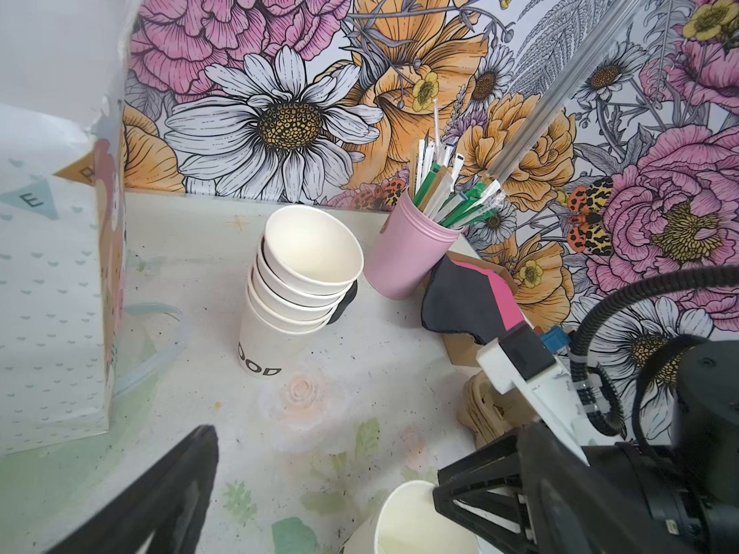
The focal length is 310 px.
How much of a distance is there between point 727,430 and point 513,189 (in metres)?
0.761

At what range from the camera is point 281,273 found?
9.71 inches

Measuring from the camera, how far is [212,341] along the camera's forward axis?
0.360 meters

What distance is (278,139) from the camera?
20.60 inches

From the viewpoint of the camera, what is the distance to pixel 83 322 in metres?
0.172

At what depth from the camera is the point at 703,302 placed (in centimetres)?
56.3

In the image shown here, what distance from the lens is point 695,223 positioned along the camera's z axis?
1.843 ft

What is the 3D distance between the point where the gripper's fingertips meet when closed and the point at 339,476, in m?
0.277

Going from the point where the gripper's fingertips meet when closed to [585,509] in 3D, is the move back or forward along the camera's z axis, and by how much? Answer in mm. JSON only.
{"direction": "back", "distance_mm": 27}

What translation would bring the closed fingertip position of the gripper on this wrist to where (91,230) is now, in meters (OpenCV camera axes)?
(-0.122, -0.067, 0.039)

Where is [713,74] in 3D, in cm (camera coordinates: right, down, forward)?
(60.8, -33.5, 53.3)

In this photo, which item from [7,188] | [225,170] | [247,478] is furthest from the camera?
[225,170]

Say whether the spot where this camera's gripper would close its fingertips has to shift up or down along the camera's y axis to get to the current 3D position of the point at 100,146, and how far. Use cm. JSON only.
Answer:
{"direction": "up", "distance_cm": 9.6}

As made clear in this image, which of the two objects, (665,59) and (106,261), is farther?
(665,59)

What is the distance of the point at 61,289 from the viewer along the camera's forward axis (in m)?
0.153

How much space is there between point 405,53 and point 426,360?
46.9 centimetres

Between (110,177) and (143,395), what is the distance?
23.6cm

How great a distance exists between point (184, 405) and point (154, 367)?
4.9 centimetres

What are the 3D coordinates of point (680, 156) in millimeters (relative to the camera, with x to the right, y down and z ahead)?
(585, -212, 572)

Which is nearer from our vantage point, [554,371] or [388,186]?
[554,371]

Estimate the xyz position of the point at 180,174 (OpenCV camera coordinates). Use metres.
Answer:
(-0.302, -0.155, 0.496)

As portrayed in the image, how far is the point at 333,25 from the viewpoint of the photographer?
0.437m

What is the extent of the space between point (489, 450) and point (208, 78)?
0.528 meters

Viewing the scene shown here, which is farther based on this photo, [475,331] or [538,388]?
[475,331]

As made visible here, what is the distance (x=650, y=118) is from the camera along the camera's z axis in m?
0.599

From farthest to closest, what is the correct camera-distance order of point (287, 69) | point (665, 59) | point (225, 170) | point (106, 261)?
point (665, 59) > point (225, 170) > point (287, 69) > point (106, 261)

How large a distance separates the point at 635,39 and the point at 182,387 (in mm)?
956
